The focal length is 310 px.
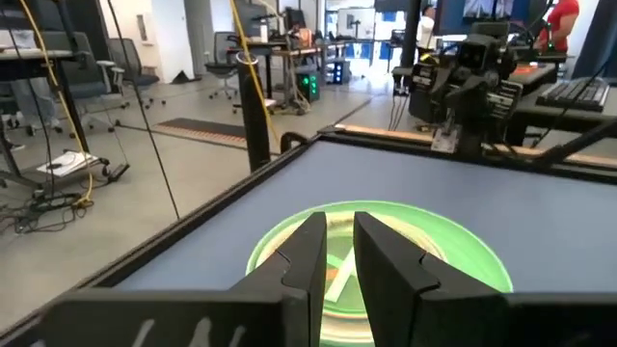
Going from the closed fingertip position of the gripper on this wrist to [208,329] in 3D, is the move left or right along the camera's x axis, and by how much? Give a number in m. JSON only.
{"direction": "left", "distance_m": 0.022}

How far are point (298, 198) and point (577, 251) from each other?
41.2 cm

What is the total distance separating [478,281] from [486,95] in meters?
0.525

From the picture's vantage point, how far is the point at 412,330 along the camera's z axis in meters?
0.061

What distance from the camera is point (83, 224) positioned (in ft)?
6.956

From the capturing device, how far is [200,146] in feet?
11.580

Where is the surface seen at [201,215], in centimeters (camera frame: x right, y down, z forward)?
(-17.1, 6.0, 48.7)

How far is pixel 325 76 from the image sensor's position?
213.39 inches

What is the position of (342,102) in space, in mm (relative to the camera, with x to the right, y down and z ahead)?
(499, -1179, 4971)

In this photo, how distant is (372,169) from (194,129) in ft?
12.618

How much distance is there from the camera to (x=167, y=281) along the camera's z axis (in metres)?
0.371

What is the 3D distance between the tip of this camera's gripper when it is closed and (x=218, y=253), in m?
0.347

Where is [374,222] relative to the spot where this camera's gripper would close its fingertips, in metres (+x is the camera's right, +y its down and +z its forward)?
(0.009, -0.005, -0.014)

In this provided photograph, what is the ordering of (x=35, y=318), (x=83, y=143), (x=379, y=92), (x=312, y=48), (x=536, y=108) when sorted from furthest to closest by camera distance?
1. (x=379, y=92)
2. (x=312, y=48)
3. (x=83, y=143)
4. (x=536, y=108)
5. (x=35, y=318)

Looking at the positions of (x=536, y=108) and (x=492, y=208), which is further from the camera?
(x=536, y=108)

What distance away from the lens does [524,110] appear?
2.981ft

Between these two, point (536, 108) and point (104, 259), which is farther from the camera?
point (104, 259)

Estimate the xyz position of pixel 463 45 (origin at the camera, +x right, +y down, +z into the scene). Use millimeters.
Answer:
(254, -219, 517)

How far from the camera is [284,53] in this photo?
13.962 feet

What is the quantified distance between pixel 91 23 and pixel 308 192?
4.748m

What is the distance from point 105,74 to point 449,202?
4338 mm

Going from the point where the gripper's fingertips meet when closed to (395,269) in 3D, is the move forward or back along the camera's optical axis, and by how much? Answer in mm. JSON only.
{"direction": "back", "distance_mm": 42}

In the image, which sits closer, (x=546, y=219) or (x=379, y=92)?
(x=546, y=219)

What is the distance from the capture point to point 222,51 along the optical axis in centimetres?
468.6

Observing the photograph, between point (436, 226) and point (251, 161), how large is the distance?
1.666 m

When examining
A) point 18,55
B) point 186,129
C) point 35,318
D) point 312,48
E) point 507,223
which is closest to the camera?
point 35,318

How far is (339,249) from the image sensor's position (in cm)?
36.2
